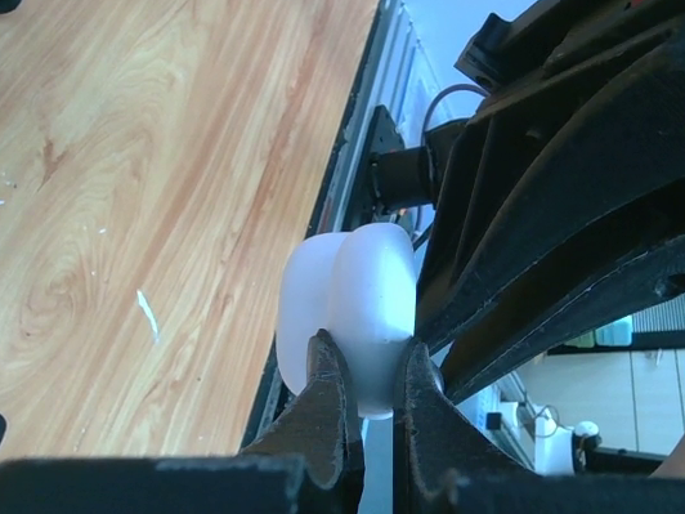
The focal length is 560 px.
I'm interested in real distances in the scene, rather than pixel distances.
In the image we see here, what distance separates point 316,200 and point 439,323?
376 millimetres

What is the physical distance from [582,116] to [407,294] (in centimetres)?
6.2

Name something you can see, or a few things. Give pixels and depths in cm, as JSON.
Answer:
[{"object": "white rounded charging case", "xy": [350, 291], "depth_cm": 14.0}]

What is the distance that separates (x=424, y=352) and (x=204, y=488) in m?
0.10

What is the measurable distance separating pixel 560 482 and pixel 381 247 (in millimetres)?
111

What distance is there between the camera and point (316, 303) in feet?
0.51

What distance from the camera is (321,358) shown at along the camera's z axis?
0.12m

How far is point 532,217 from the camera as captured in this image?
0.12 metres

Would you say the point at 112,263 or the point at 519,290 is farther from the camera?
the point at 112,263

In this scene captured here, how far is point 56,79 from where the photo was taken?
12.09 inches

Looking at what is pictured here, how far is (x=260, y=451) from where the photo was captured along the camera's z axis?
0.255ft

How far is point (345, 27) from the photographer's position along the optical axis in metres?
0.61

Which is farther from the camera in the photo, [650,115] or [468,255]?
[468,255]

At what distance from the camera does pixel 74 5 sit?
32.3 cm

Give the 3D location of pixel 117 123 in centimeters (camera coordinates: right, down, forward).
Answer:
(-13.0, -7.8, 33.8)

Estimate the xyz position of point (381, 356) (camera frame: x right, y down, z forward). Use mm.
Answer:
(9, 23, 130)

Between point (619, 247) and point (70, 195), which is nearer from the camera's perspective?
point (619, 247)

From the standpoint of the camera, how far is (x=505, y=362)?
15.0cm
